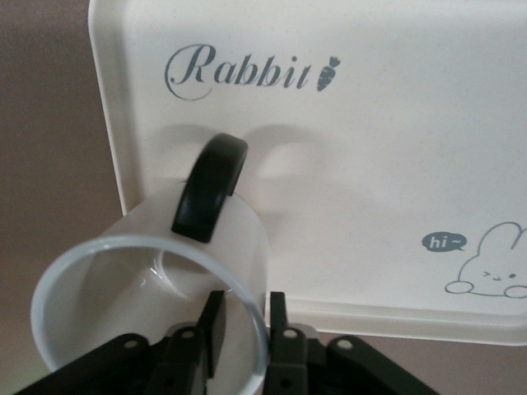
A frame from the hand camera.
Straight-line range from the fingertips to the cup at pixel x=157, y=289: 71 millimeters.
